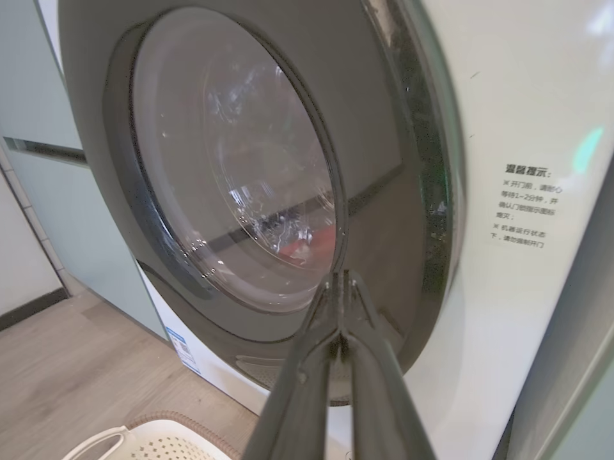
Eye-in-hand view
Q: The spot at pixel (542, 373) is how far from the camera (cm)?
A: 22.0 cm.
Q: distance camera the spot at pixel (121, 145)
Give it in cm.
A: 40.1 cm.
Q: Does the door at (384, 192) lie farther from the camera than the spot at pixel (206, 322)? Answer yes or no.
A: No.
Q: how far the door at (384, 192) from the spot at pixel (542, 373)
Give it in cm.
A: 20.0 cm.
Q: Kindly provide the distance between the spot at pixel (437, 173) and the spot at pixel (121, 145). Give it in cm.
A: 39.4 cm.
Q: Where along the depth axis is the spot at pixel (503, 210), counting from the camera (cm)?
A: 17.5 cm.
